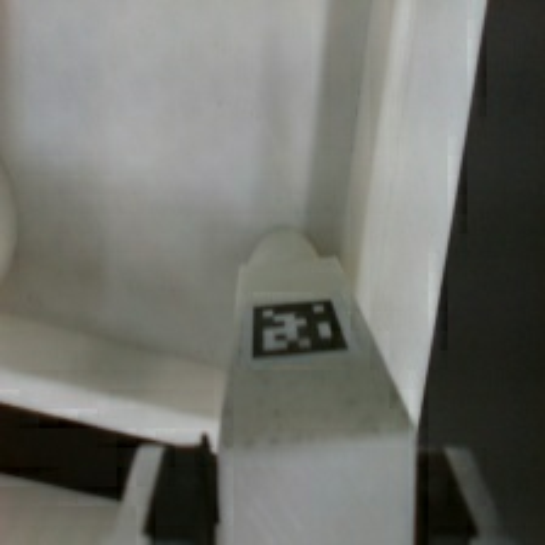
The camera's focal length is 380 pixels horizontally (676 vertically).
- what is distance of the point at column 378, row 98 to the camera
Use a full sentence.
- In camera coordinates, the point at column 378, row 98 has a depth of 11.8cm.
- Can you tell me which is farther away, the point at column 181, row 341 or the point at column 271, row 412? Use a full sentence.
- Measured from the camera, the farther of the point at column 181, row 341 and the point at column 271, row 412 is the point at column 181, row 341.
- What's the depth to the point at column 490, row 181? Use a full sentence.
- The point at column 490, row 181 appears at a camera distance of 14.9cm.
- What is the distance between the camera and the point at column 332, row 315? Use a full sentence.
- The point at column 332, row 315 has a depth from the camera of 8.9cm.
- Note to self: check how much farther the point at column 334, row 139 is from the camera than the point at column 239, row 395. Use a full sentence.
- Relative to the camera, the point at column 334, row 139 is deeper than the point at column 239, row 395 by 7.8cm.
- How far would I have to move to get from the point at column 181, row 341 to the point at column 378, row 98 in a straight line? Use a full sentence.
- As the crow flies, the point at column 181, row 341 to the point at column 378, row 98 is 8.8cm.
